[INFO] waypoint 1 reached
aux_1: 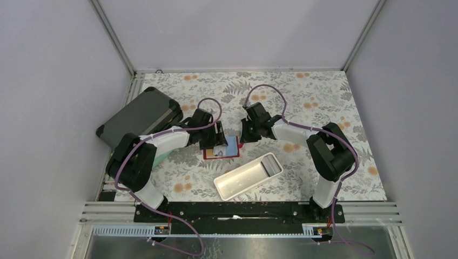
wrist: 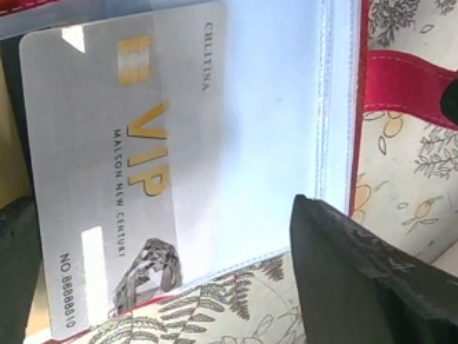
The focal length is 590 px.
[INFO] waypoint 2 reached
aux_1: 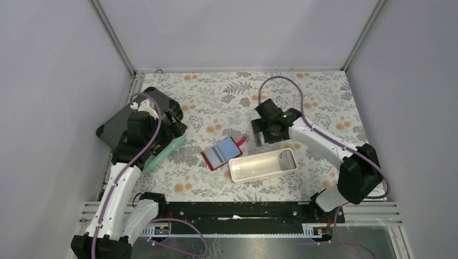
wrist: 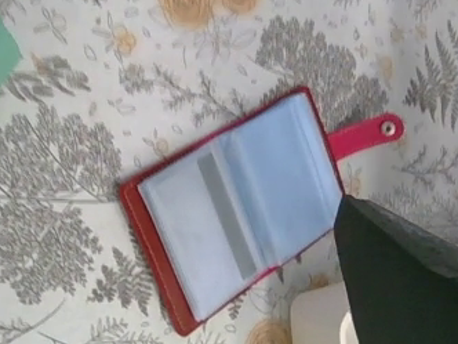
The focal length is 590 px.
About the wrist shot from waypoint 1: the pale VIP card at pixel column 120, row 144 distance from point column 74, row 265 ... 3.7 cm
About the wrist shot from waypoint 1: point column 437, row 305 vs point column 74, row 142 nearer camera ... point column 437, row 305
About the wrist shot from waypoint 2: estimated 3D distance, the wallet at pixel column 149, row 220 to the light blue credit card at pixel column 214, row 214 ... 4.3 cm
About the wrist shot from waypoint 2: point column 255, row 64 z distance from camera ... 39.5 cm
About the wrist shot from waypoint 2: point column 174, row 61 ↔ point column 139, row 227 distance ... 10.3 cm
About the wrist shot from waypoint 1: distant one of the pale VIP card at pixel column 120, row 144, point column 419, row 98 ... point column 419, row 98
